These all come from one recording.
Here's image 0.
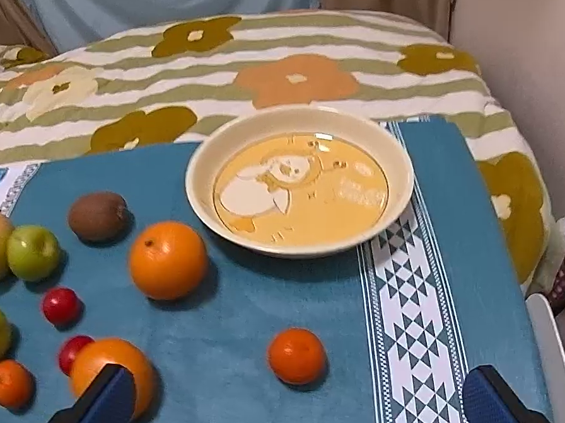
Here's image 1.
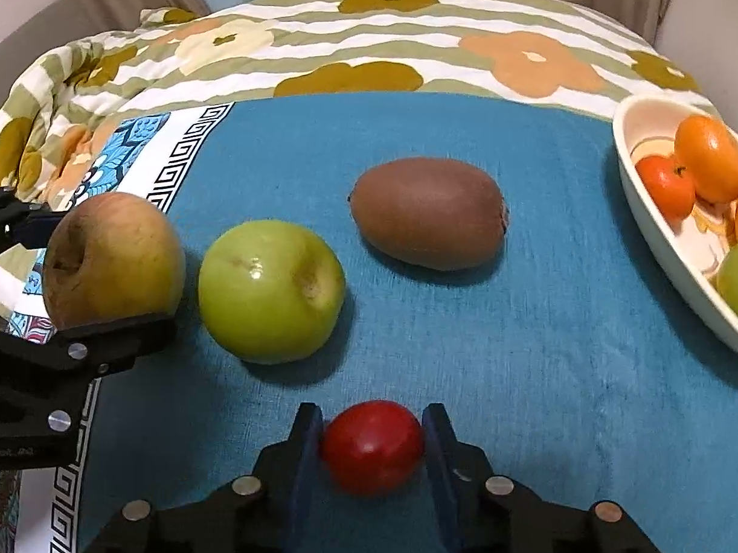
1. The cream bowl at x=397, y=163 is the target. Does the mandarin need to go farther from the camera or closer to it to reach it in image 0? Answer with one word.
Farther.
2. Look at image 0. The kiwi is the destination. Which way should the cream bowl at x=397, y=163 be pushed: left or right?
Left.
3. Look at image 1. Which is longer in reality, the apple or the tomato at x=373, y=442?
The apple.
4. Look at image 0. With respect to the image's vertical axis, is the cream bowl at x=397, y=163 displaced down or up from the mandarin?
Up.
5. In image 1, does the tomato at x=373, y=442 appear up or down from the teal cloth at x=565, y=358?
Down.
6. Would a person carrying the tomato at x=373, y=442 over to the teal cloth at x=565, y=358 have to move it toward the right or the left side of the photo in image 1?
Right.
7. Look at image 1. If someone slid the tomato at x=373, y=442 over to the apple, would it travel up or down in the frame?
Up.
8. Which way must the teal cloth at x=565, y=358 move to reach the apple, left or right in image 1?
Left.
